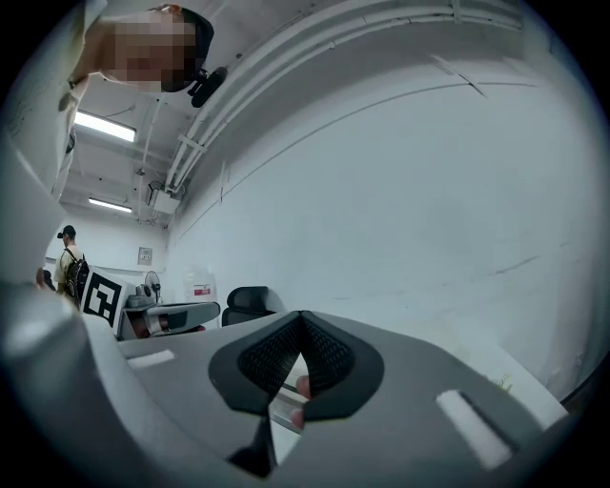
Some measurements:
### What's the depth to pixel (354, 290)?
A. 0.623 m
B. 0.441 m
A. 0.623 m

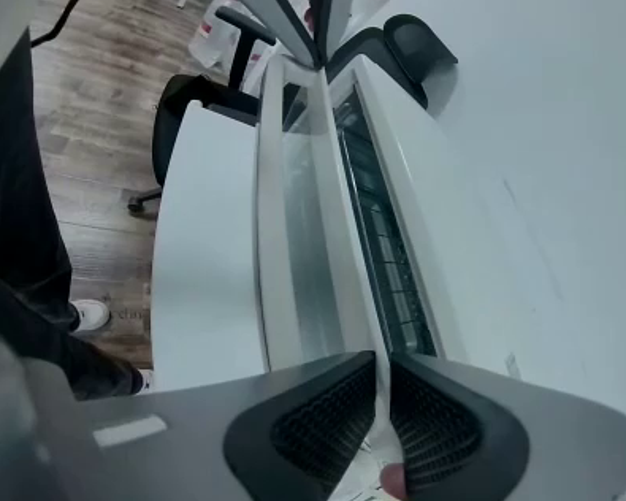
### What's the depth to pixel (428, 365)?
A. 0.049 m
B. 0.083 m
B. 0.083 m

